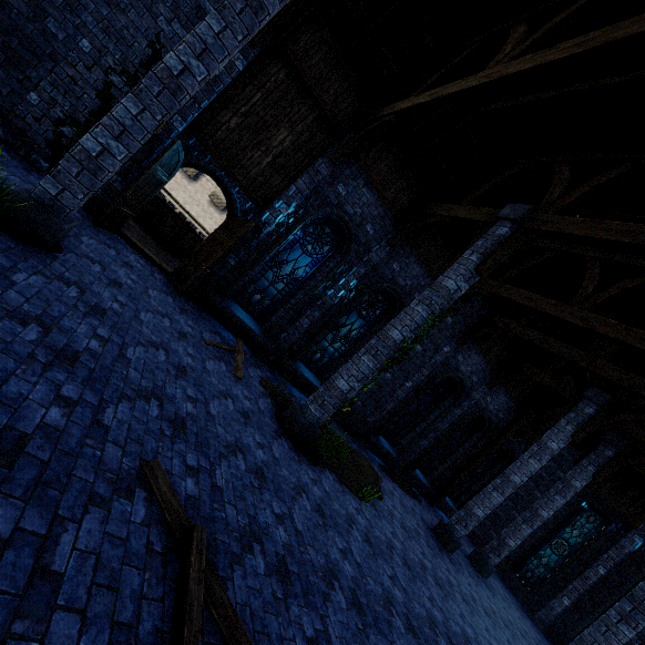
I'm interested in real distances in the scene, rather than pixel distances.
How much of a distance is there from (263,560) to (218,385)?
342 cm

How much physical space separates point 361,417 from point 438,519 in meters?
6.13

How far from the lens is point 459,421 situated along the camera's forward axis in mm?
15165

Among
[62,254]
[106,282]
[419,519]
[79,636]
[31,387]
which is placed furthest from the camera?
[419,519]

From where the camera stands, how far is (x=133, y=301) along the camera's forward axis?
20.9 ft

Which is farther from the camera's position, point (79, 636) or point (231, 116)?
point (231, 116)

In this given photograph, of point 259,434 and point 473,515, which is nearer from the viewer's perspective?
point 259,434

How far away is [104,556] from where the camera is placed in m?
2.43

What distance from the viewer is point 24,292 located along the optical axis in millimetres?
4027

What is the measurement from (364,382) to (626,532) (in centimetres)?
1593

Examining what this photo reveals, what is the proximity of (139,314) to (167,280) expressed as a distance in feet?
11.2

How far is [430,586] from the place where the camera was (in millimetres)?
7488

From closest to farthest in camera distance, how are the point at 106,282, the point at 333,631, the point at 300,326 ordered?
the point at 333,631
the point at 106,282
the point at 300,326

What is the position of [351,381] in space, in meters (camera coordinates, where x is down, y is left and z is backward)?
(1.30, -0.63, -7.68)

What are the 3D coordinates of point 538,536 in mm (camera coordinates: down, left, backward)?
(10183, -10198, -16607)

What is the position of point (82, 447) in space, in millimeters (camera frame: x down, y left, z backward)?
(1081, 2074, -3001)

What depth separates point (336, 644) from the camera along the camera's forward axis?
12.0 feet

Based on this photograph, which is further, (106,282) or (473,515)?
(473,515)

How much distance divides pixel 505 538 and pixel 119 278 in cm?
1539

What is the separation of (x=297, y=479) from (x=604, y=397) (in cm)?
1089

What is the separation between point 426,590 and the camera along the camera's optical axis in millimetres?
7113

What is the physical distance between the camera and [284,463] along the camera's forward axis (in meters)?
6.23

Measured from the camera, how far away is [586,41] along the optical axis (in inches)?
172
